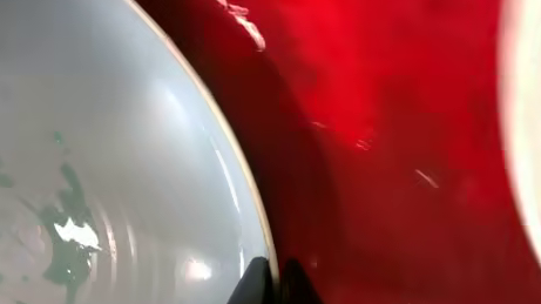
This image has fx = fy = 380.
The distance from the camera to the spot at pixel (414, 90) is 3.3 inches.
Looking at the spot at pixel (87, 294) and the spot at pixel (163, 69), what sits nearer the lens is the spot at pixel (163, 69).
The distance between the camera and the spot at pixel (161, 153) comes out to 3.9 inches.
